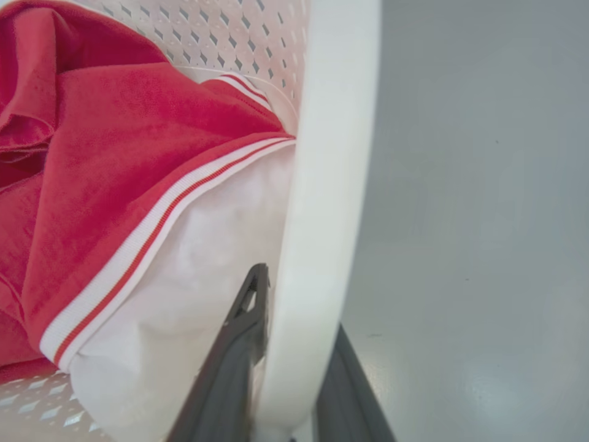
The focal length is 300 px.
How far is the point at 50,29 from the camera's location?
0.400ft

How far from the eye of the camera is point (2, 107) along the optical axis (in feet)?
0.388

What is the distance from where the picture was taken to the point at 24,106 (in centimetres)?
11.3

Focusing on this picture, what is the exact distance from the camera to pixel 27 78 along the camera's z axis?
11.4 centimetres

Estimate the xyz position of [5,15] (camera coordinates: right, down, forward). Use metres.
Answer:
(-0.122, -0.088, 0.120)

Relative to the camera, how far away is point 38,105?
4.51 inches

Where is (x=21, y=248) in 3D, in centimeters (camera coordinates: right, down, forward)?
(-11.9, 1.2, 12.1)

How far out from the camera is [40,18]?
121 mm

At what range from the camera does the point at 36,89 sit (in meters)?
0.115

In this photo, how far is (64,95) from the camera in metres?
0.115

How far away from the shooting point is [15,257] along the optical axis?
12.1 cm
